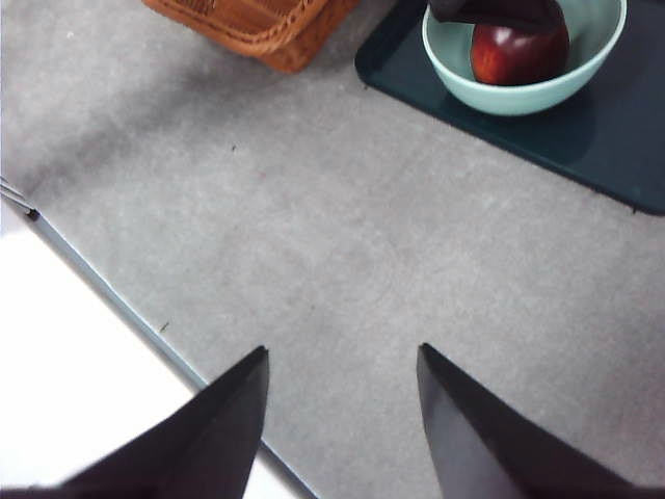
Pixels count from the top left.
fingertip plane to the teal bowl at [594, 21]	23.2cm.
the teal bowl at [594, 21] in-plane gripper correction	Right: 16.4cm / up: 9.9cm.
